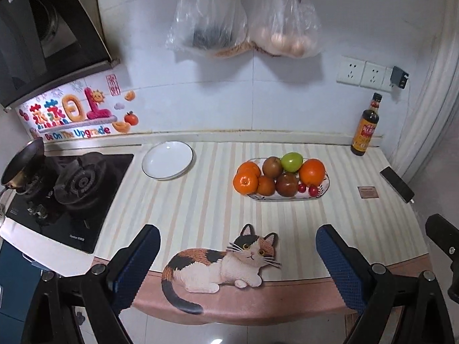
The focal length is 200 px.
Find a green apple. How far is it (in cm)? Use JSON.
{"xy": [291, 161], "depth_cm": 53.3}
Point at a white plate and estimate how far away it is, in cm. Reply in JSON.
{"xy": [168, 160], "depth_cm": 66.4}
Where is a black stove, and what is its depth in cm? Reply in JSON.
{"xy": [66, 202], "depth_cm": 49.1}
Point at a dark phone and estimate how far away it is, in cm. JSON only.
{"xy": [401, 187], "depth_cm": 54.9}
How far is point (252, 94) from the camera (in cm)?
60.3
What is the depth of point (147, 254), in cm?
9.3
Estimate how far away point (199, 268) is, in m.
0.425
